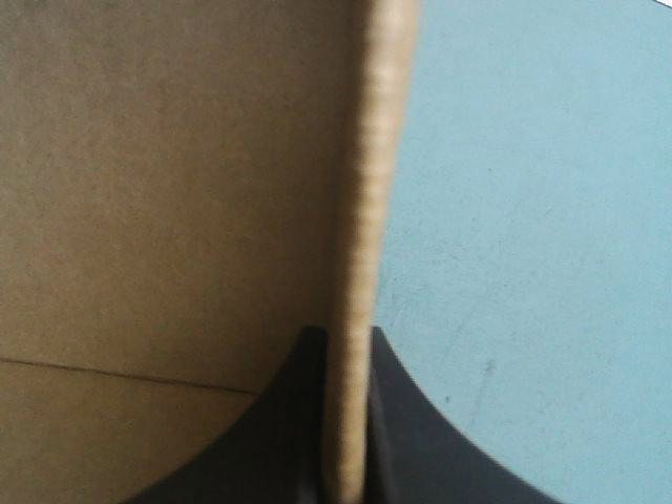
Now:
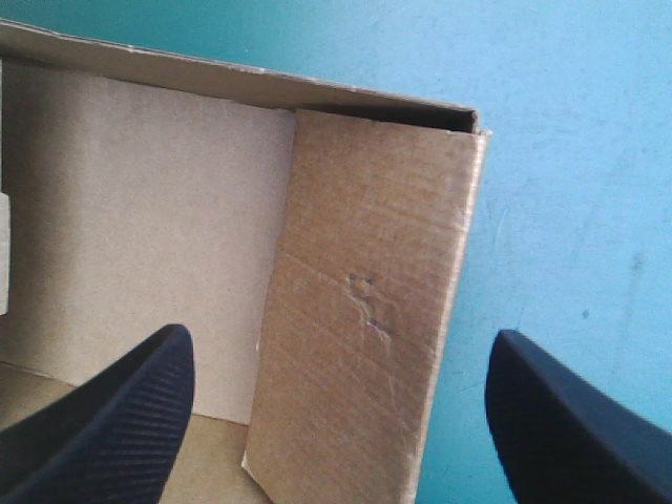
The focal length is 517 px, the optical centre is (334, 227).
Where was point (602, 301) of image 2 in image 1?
[461, 391]
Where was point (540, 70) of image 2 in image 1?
[446, 211]
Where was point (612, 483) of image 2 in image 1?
on the gripper
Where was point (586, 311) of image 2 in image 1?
[448, 396]
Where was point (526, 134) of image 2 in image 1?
[429, 252]
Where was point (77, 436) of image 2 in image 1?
on the gripper
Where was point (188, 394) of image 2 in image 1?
on the gripper
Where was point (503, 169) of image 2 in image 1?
[409, 273]
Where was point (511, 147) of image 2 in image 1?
[418, 258]
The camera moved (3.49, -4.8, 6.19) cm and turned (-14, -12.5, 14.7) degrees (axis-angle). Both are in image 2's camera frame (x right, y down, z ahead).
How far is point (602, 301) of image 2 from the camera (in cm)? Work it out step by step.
In image 1: (461, 391)
Lens distortion: small
With the camera's turn undone = (461, 391) rotated by (14, 12.5, -14.7) degrees = (605, 215)
Disparity in y = 215 - 301 = -86 px
Pixels from centre = 215 - 227 = -12 px
Depth = (focal length * move down - pixels from centre * move ahead) / disparity = (517 * (-4.8) - (-12) * 6.19) / (-86) = (-2481.6 - (-74.28)) / (-86) = -2407.32 / (-86) = 28.0 cm
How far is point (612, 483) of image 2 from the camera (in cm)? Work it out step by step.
In image 1: it moves with the camera, so can't triangulate
Depth ≈ 7.1 cm
